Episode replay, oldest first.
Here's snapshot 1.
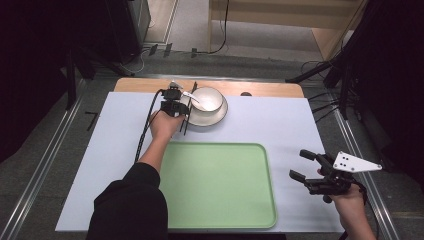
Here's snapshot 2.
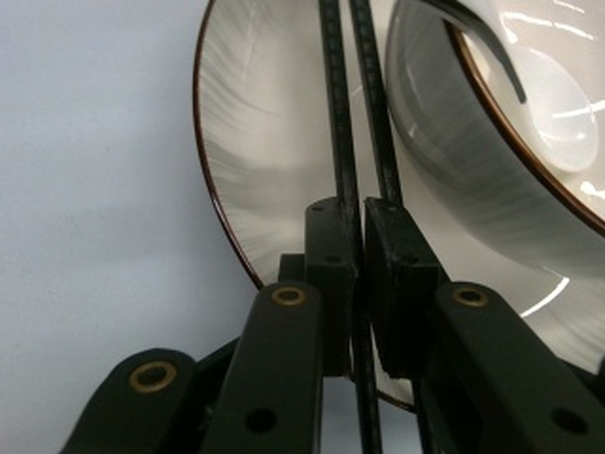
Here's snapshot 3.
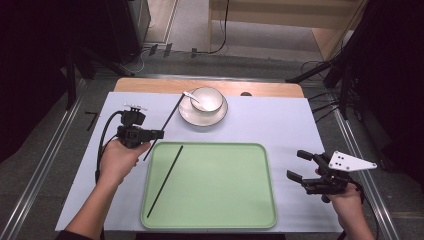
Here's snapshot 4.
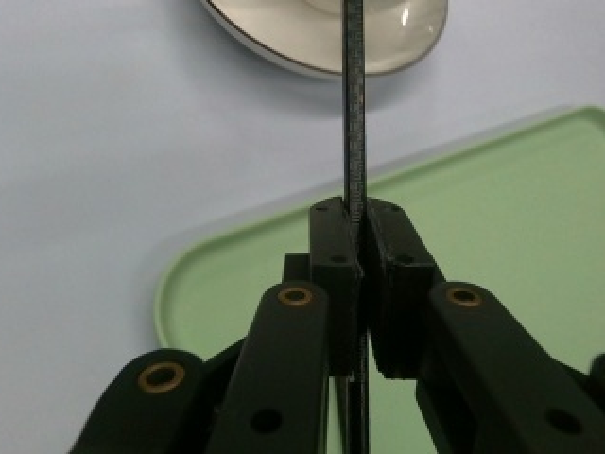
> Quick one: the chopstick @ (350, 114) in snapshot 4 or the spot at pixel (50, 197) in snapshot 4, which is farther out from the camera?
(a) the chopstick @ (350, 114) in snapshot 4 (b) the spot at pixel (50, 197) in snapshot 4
b
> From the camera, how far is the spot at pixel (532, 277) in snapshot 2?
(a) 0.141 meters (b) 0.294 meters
a
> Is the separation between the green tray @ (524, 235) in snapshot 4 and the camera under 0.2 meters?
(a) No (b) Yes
a
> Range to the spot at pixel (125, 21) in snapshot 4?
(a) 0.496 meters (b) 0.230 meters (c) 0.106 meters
b
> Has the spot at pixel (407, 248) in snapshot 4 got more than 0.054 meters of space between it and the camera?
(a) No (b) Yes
b
